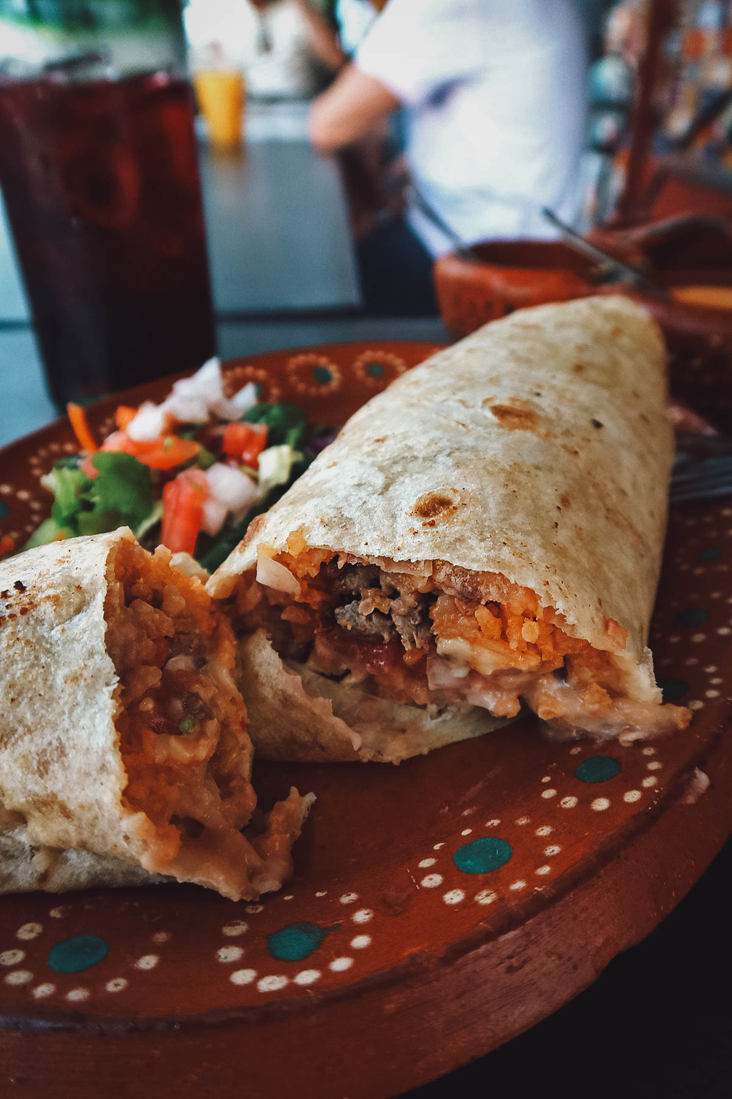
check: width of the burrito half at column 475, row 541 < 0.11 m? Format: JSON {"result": true}
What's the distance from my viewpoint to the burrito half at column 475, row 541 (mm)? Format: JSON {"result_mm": 200}
